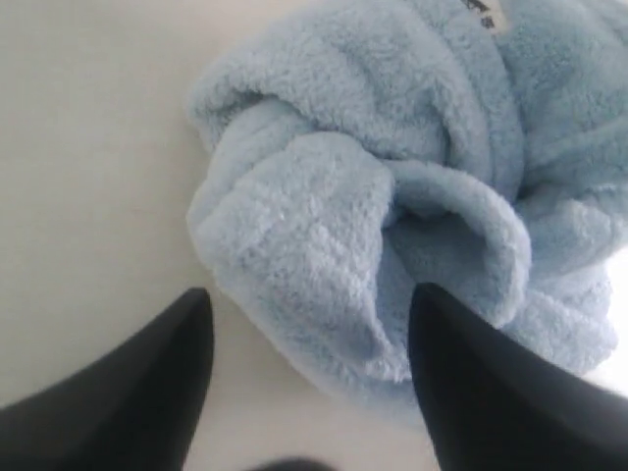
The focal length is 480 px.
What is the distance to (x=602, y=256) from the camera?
0.16 m

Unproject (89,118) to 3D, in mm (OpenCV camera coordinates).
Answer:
(-85, -36, 186)

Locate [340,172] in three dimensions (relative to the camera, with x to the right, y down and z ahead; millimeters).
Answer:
(8, -12, 136)

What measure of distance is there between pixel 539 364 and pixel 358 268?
0.175 feet

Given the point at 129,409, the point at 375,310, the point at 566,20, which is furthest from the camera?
the point at 566,20

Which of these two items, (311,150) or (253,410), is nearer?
(311,150)

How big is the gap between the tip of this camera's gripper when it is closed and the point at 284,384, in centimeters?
9.2

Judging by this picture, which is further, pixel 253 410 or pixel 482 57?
pixel 253 410

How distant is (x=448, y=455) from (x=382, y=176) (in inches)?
2.91

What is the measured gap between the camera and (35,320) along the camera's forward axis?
0.16 metres

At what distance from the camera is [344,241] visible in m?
0.13

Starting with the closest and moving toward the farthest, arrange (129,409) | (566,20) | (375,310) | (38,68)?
(129,409)
(375,310)
(566,20)
(38,68)

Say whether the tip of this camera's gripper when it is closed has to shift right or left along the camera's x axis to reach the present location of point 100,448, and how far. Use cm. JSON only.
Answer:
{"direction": "left", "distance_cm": 2.6}

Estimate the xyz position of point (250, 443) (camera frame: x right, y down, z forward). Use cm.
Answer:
(-2.4, 9.0, 19.0)

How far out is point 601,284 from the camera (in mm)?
178

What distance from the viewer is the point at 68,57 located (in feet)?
0.61

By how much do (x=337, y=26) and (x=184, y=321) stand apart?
0.352 feet

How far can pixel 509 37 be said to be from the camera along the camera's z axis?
0.16 meters

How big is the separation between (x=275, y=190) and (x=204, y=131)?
0.08 meters

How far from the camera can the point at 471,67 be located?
15.7 centimetres

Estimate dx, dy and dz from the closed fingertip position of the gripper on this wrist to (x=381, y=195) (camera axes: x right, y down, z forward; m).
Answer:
(0.018, -0.037, 0.016)

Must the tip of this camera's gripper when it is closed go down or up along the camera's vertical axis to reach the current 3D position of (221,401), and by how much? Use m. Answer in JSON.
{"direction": "down", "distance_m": 0.041}

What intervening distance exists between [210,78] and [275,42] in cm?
2.9

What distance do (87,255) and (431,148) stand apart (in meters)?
0.13

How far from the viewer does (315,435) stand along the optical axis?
204 mm

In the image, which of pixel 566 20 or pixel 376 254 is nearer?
pixel 376 254

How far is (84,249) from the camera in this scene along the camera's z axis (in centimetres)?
17.5
